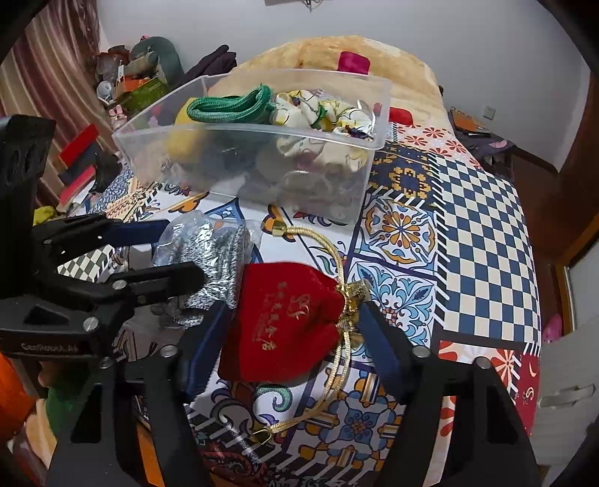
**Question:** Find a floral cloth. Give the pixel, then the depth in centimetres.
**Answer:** (326,116), 16 centimeters

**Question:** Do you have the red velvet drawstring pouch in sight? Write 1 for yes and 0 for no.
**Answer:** 1

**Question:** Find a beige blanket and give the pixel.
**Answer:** (334,55)

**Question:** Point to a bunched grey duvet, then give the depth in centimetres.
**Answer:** I don't see a bunched grey duvet.

